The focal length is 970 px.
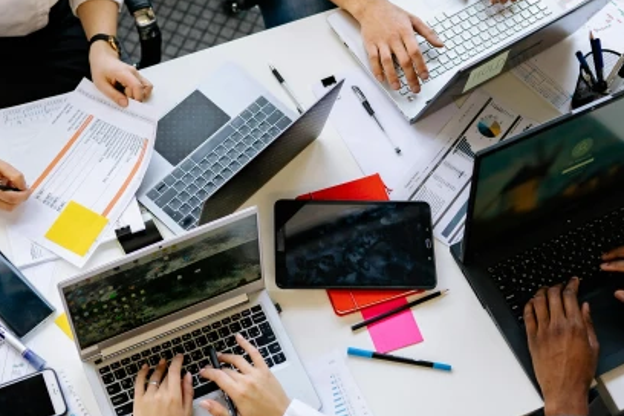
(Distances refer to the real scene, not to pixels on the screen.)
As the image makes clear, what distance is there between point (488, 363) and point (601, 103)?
0.46m

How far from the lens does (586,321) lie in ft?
5.35

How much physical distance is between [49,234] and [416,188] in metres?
0.66

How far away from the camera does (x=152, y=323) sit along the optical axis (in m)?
1.57

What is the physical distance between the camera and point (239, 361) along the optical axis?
5.10 feet

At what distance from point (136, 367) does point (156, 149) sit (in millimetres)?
415

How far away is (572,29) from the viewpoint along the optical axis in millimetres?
1895

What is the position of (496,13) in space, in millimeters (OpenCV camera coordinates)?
(362, -384, 1915)

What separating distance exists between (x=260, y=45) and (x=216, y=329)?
0.60 metres

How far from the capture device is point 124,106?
181cm

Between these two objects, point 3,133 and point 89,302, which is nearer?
point 89,302

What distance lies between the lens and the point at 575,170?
5.41 ft

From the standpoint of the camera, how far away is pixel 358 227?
67.4 inches

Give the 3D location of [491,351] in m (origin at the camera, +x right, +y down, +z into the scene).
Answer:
(0.30, 0.24, 1.64)

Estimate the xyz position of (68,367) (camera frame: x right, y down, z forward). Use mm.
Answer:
(-399, 262, 1575)

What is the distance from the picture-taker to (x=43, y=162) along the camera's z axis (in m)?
1.73

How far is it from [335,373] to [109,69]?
0.73m

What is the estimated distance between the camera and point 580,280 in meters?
1.71

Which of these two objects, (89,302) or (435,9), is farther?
(435,9)

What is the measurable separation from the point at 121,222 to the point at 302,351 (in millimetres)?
387
